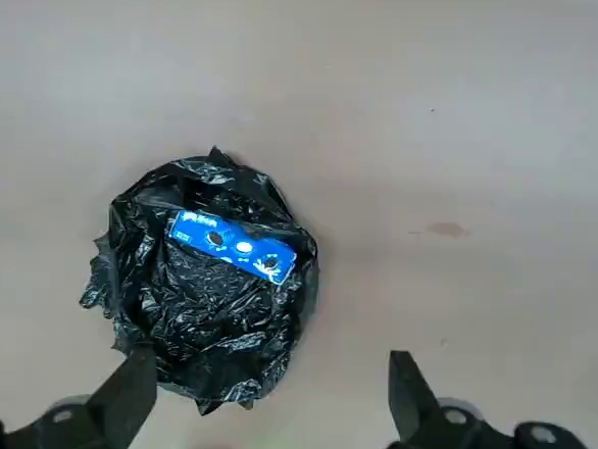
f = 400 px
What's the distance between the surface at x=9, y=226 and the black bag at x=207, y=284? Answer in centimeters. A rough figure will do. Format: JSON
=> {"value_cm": 30}
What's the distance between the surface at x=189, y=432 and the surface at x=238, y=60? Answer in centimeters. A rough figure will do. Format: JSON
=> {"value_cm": 62}
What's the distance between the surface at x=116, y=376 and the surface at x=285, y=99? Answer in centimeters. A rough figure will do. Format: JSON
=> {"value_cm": 52}
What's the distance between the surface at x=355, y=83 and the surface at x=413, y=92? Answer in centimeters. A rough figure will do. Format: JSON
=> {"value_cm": 9}
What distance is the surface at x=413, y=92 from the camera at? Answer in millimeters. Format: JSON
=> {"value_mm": 598}
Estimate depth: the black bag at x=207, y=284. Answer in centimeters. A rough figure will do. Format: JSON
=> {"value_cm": 62}
